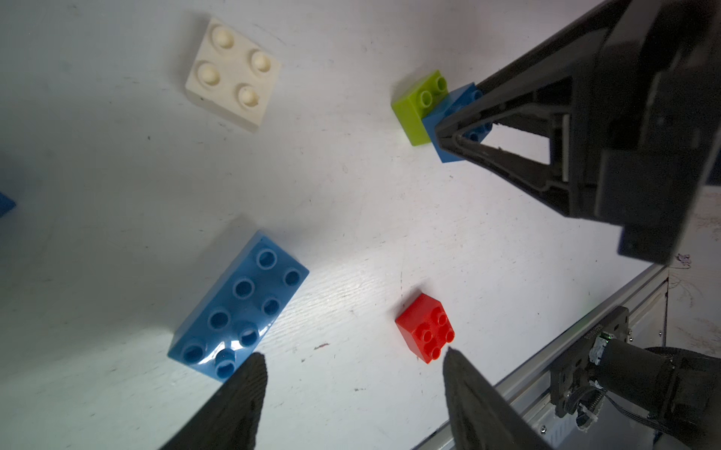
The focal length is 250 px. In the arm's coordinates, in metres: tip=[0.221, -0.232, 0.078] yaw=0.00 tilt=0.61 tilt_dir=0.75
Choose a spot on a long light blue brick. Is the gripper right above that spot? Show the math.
Long light blue brick: at (240, 308)
Where the gripper would land: (306, 302)
Gap right in the image ≈ -0.038 m
Gap up in the image ≈ 0.011 m, after correcting for the viewing angle (in raw pixels, the point is below the landing spot)
Image right, in the arm's axes = (cos(yaw), sin(yaw)) = (cos(0.00), sin(0.00)) = (1.000, 0.000)
Image up, in the arm's axes = (-sin(yaw), cos(yaw)) = (0.000, 1.000)
Move = gap right * image right + gap up * image up = -0.038 * (1.000, 0.000) + 0.011 * (0.000, 1.000) = (-0.038, 0.011) m
Target = tip + move = (0.221, -0.232) + (-0.038, 0.011) = (0.183, -0.221) m
Distance to move = sqrt((-0.038)^2 + 0.011^2) = 0.040 m
Lined up (within 0.02 m)? 0.040 >= 0.02, so no
